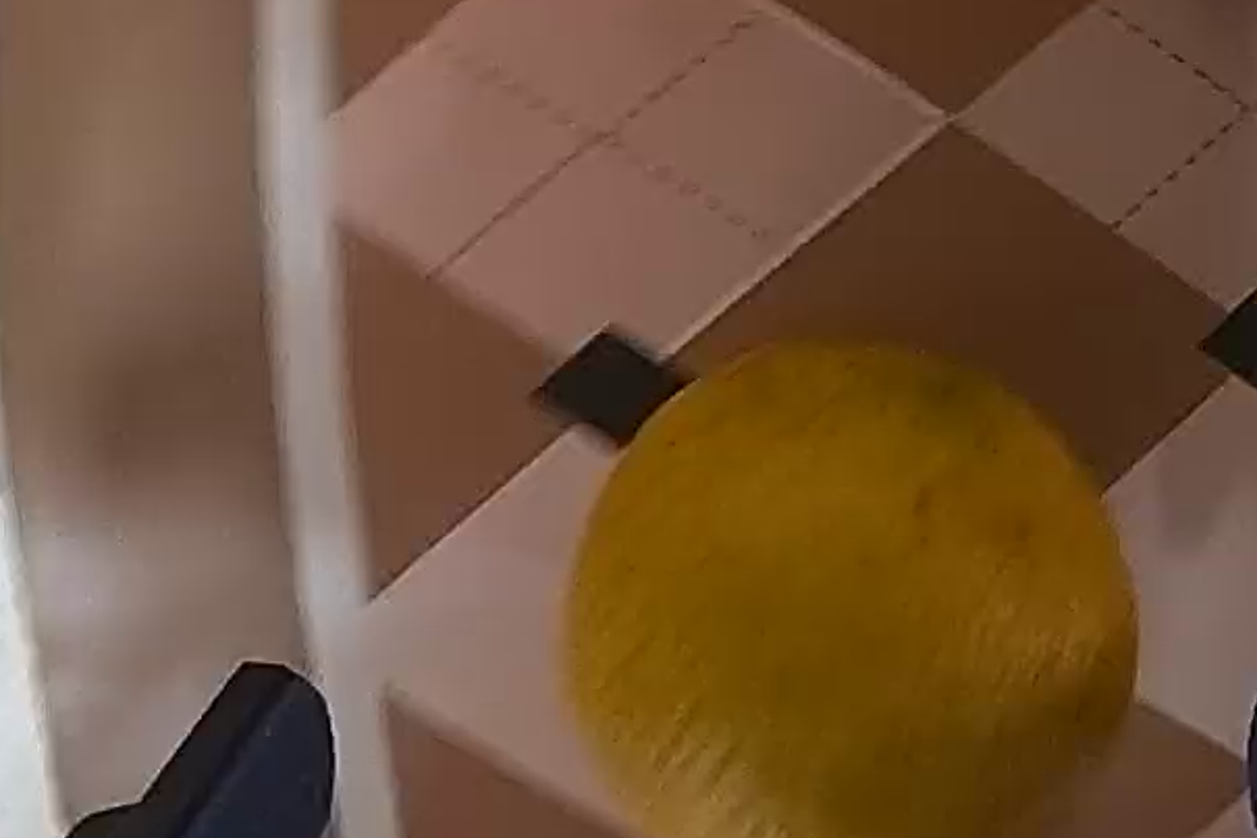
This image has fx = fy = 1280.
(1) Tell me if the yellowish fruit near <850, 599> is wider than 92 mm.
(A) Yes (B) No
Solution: (B) No
